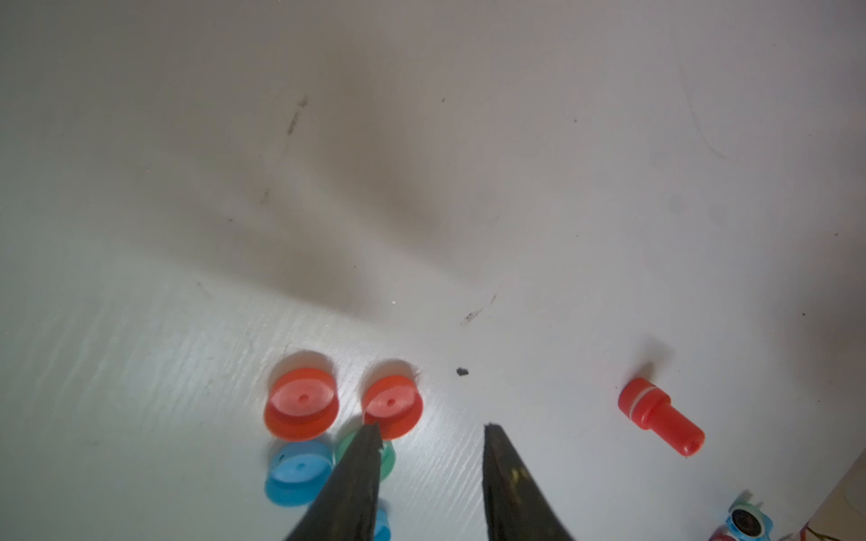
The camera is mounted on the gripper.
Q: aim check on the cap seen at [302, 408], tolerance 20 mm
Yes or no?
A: No
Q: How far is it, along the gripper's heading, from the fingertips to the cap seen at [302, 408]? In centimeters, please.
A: Still 2 cm.
